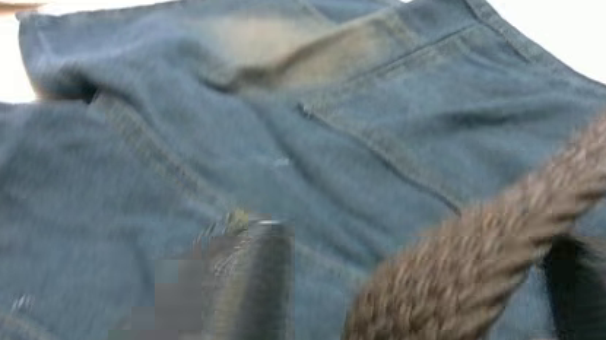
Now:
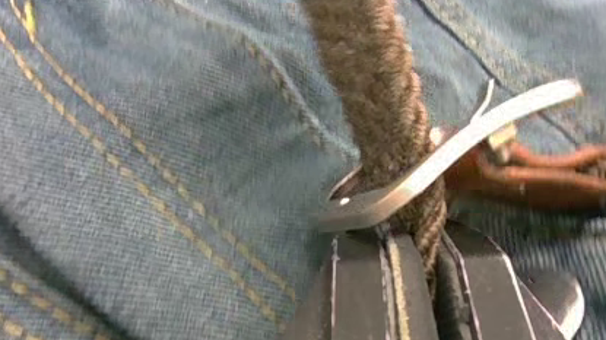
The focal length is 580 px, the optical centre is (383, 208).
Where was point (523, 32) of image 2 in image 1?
hidden
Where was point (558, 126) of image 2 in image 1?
hidden
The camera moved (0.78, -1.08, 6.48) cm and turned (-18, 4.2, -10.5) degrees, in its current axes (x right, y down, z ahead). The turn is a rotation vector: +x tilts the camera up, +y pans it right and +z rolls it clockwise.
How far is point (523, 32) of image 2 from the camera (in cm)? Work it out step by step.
In image 1: hidden, so can't triangulate
Depth ≈ 17.5 cm
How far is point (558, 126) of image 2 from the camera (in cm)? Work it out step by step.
In image 1: hidden, so can't triangulate
Depth ≈ 15.2 cm
